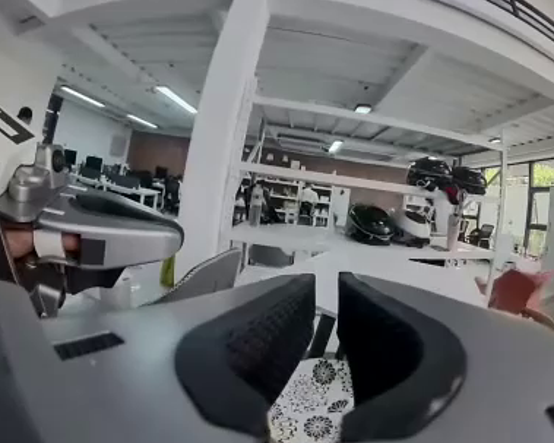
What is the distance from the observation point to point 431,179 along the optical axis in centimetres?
116.9

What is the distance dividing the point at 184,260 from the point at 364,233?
3.620 feet

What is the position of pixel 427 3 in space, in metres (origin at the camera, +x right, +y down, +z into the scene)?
(1.030, -1.515, 0.825)

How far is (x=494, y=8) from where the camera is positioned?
65.0 centimetres

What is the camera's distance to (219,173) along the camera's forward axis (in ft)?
3.910

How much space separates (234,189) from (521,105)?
3.564m

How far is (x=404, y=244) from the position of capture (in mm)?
1385

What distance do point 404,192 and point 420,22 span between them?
1214 mm

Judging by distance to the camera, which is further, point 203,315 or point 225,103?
point 225,103

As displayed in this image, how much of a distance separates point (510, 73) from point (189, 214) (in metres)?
2.772

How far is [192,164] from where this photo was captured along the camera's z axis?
119.5 centimetres

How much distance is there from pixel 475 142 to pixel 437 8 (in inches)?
42.39

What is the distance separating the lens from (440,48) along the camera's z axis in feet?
3.445

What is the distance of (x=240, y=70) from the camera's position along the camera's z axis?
1080 millimetres

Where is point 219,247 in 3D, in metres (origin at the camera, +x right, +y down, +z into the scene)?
(-0.341, 0.162, 1.374)

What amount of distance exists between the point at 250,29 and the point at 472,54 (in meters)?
1.749

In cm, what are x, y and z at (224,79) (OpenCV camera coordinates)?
(-33.5, -78.3, 109.8)

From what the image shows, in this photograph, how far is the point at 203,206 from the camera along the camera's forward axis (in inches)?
48.52

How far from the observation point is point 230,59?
3.525 ft
